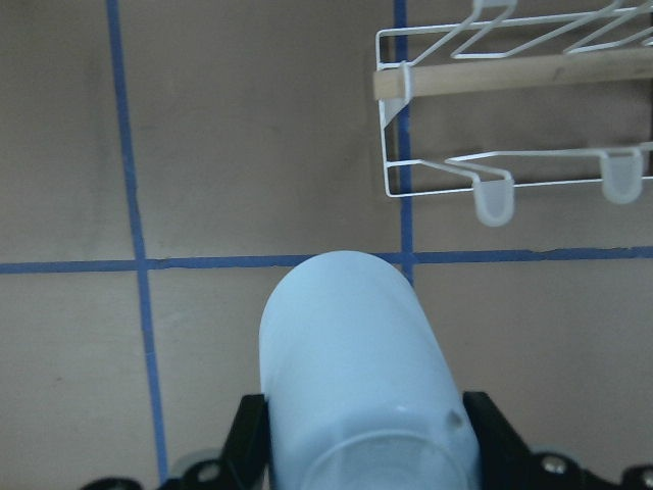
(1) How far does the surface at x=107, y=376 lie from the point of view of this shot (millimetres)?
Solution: Approximately 449 millimetres.
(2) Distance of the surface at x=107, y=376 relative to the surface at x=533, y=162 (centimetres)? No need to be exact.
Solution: Approximately 43 centimetres.
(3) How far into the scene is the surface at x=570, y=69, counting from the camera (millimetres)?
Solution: Approximately 215 millimetres.
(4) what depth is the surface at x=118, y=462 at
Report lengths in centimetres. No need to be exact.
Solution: Approximately 46 centimetres.
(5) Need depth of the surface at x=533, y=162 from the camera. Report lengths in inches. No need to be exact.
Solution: Approximately 15 inches.
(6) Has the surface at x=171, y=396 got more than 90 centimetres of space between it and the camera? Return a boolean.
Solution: False
